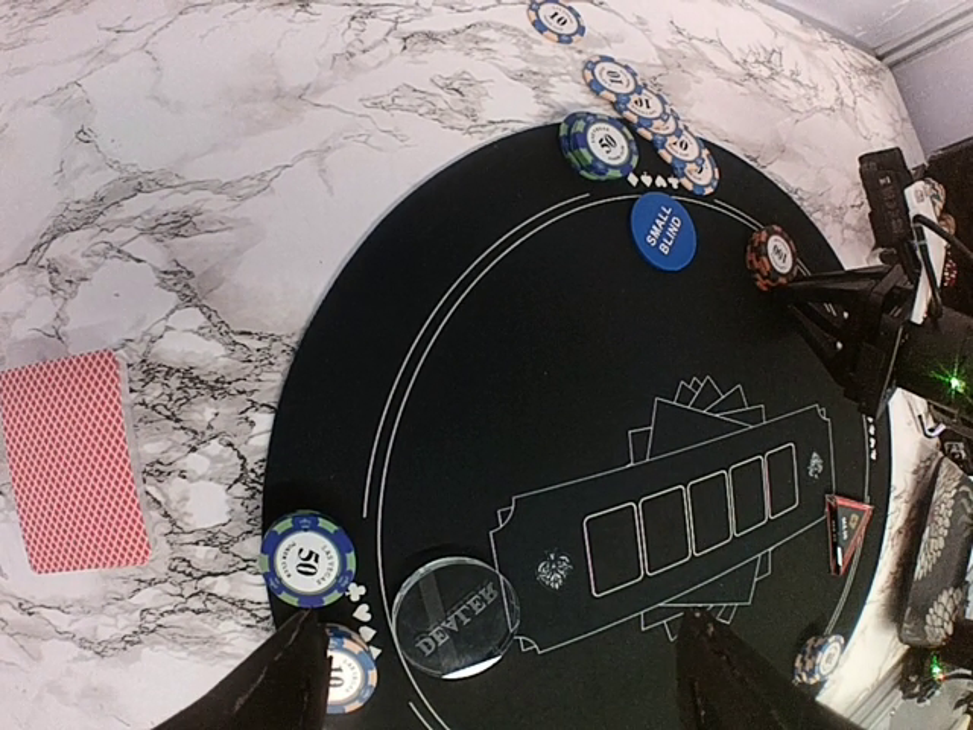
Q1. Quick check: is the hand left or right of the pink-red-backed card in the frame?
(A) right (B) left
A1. (A)

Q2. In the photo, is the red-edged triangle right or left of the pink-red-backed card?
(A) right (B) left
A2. (A)

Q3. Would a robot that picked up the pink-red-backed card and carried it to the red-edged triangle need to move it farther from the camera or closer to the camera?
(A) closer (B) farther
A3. (B)

